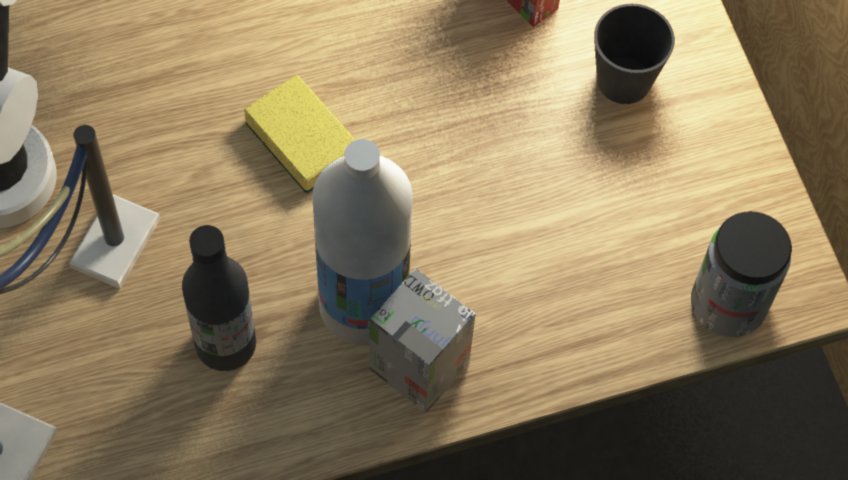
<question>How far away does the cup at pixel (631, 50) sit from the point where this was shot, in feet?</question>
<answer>Maybe 6.4 ft.</answer>
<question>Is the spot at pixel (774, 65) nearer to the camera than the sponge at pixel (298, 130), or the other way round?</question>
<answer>It looks like the sponge at pixel (298, 130) is nearer.</answer>
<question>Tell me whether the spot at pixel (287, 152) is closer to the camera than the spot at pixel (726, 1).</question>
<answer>Yes</answer>
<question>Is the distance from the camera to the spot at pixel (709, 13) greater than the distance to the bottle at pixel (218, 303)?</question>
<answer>Yes</answer>
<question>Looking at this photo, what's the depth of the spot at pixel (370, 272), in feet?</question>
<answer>It's about 5.4 ft away.</answer>
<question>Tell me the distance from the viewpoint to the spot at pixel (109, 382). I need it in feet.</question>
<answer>I'd estimate 5.8 ft.</answer>
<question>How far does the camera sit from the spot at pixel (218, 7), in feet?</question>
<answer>I'd estimate 6.5 ft.</answer>
